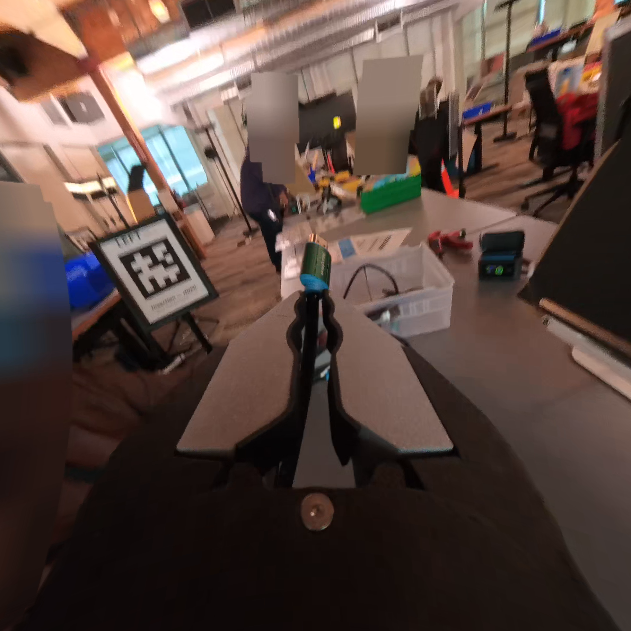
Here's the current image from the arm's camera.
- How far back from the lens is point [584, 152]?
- Around 202.3 centimeters.
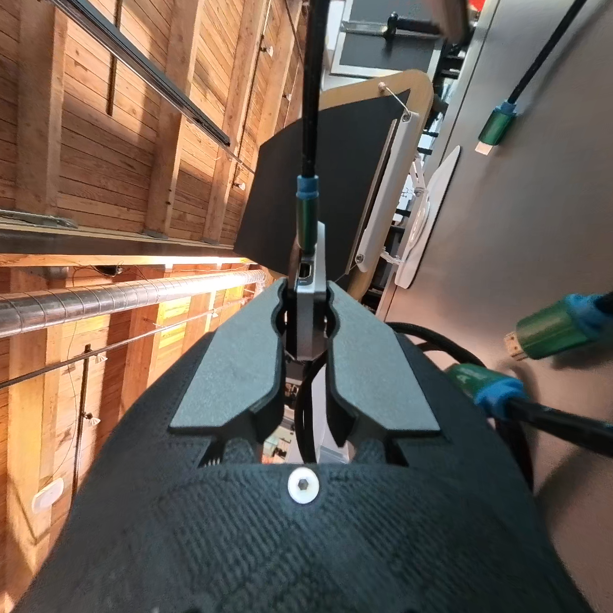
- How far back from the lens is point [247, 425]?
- Around 6.7 centimeters.
